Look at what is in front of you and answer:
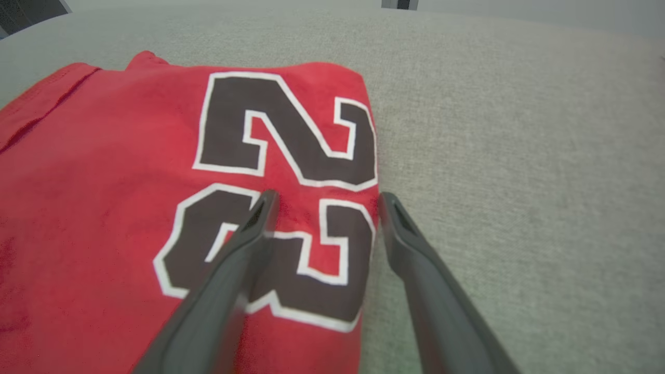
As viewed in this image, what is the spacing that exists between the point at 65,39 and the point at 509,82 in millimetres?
465

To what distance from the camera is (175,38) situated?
24.6cm

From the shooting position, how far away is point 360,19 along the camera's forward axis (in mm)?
258

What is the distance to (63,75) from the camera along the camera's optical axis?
15.2cm

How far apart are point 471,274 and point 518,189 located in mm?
52

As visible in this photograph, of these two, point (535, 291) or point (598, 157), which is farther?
point (598, 157)

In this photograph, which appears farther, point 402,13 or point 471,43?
point 402,13

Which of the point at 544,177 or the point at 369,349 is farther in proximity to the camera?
the point at 544,177

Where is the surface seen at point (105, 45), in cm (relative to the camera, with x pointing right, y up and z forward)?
(-23.3, 14.4, 25.2)

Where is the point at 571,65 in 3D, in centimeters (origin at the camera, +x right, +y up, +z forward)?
(18.5, 9.2, 18.7)

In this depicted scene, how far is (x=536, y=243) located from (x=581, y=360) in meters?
0.043

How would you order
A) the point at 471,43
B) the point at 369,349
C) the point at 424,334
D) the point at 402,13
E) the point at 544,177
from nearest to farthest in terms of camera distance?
the point at 424,334 → the point at 369,349 → the point at 544,177 → the point at 471,43 → the point at 402,13

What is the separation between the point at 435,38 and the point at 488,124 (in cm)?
11.6

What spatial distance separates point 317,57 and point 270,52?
41 millimetres

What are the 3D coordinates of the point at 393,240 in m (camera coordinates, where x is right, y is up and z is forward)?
(0.020, -0.018, 0.083)

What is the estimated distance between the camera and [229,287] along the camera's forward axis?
0.067 metres

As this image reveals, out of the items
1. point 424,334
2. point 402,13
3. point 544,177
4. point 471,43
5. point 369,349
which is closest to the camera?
point 424,334

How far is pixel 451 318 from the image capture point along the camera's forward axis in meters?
0.060

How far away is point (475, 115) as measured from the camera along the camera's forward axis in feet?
0.498

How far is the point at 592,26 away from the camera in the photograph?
45.5 centimetres

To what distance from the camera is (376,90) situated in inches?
6.72

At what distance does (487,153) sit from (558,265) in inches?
2.40

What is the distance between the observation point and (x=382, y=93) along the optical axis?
6.62 inches
